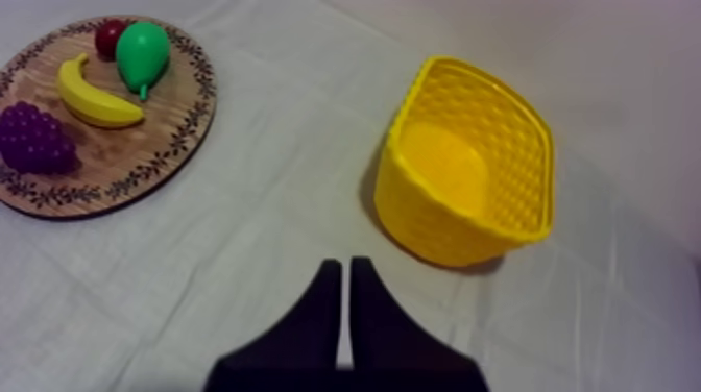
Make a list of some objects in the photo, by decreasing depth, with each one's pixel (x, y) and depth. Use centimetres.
yellow plastic basket: [464, 177]; 49.3 cm
red toy apple: [106, 37]; 38.0 cm
green toy pear: [142, 51]; 37.1 cm
round wooden board: [116, 169]; 34.1 cm
yellow toy banana: [93, 105]; 33.8 cm
purple toy grapes: [31, 141]; 28.2 cm

